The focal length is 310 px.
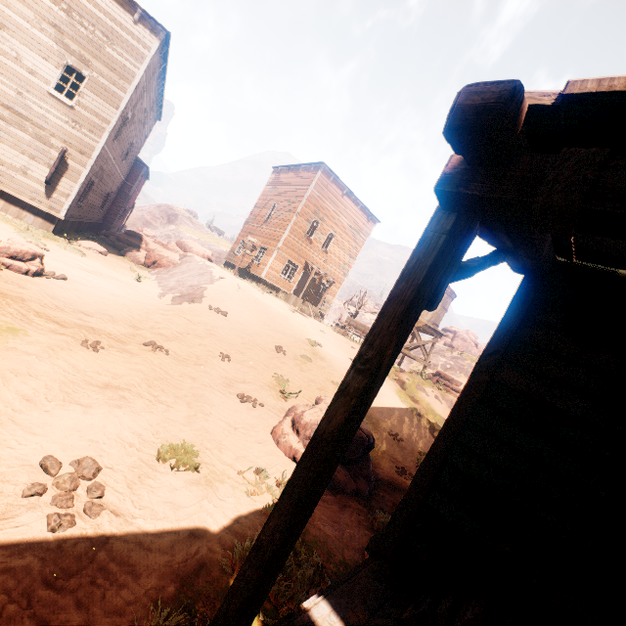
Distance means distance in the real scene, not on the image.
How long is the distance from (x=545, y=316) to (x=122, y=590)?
415 centimetres

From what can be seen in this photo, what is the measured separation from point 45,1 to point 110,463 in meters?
19.5

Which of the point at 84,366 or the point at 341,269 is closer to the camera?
the point at 84,366

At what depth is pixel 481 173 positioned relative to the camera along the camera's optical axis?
132cm

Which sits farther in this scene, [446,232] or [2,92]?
[2,92]

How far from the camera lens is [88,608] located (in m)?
2.21

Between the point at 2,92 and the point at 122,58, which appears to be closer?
the point at 2,92

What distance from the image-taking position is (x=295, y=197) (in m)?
25.8

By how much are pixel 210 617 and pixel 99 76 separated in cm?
1987

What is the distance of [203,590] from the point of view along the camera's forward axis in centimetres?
277

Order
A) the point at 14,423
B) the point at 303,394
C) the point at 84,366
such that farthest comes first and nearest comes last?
the point at 303,394
the point at 84,366
the point at 14,423

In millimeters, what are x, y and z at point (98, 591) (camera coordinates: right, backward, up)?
(-1596, -2326, -2068)

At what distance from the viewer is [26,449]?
3182 millimetres

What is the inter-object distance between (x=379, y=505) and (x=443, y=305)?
17100mm

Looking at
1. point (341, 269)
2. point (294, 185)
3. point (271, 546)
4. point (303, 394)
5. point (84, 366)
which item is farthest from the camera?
point (341, 269)

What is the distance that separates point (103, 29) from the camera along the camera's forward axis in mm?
14000

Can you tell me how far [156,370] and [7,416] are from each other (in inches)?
133

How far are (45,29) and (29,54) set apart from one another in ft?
4.06

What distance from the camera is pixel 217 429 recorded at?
5.71 metres

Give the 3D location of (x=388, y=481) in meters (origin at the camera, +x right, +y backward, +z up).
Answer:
(1.88, -7.75, -4.18)

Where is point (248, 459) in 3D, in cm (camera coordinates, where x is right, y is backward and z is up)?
(-110, -536, -250)

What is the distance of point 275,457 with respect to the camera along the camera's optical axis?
5863 mm

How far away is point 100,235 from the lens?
2380 centimetres
